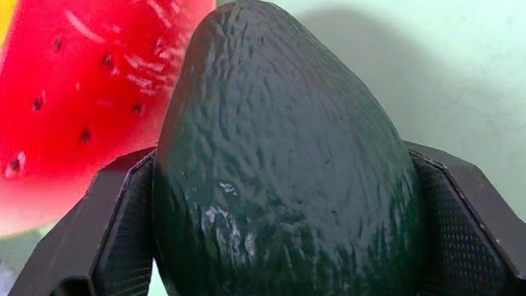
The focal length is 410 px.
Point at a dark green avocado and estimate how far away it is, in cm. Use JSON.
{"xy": [292, 227], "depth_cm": 6.3}
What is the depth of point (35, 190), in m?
0.10
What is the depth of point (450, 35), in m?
0.11
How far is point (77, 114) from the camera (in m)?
0.11
